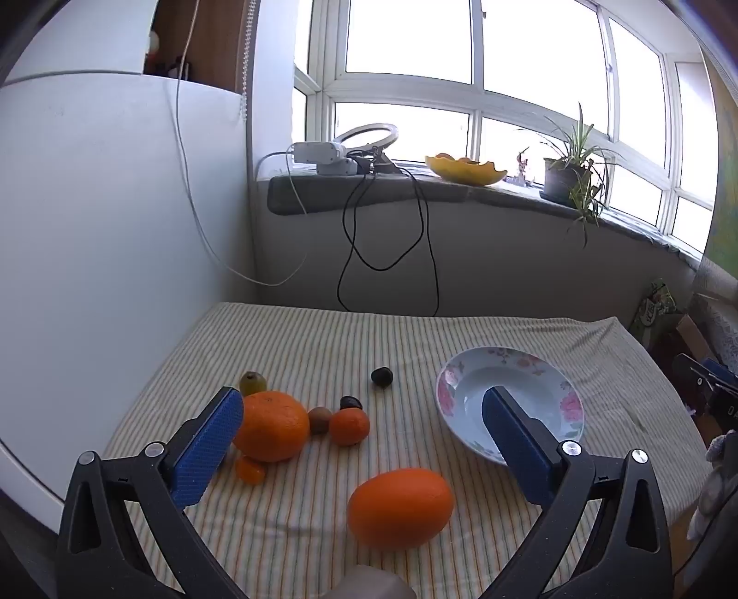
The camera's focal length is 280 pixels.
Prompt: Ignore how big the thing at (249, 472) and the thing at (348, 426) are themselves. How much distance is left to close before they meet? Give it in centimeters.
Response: roughly 7.0cm

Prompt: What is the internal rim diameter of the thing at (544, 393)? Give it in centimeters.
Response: roughly 16.2cm

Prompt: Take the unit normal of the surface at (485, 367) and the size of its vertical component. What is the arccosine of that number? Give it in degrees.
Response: roughly 28 deg

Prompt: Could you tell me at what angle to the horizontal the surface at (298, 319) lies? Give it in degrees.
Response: roughly 0 deg

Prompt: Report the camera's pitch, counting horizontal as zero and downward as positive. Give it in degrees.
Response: roughly 30 deg

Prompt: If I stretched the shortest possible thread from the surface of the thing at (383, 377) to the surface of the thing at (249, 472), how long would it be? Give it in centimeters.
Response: roughly 15.7cm

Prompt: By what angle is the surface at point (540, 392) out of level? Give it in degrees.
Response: roughly 32 deg

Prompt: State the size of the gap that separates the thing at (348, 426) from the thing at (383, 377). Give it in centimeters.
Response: roughly 6.5cm

